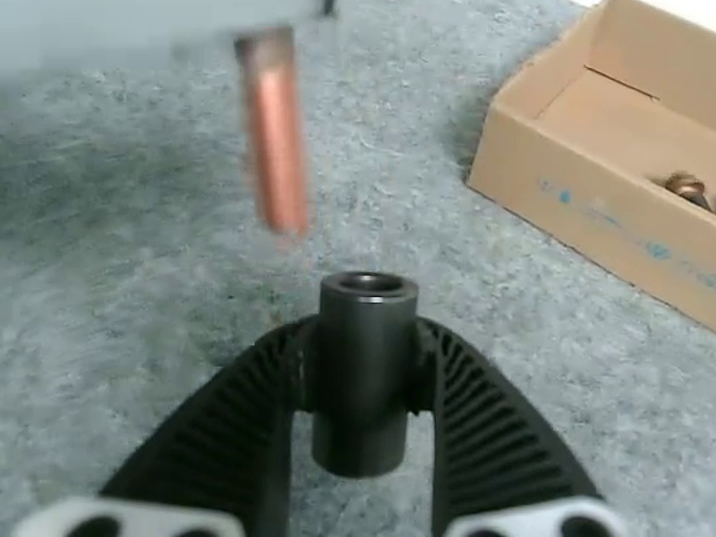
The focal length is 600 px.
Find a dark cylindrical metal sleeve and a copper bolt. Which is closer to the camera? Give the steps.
Dark cylindrical metal sleeve: pixel (366, 320), depth ≈ 11.2 cm
Copper bolt: pixel (266, 56), depth ≈ 8.9 cm
Comparison: 8.9 < 11.2
Closer to the camera: copper bolt
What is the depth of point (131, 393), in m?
0.205
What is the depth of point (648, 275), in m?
0.259
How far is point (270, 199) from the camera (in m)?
0.105
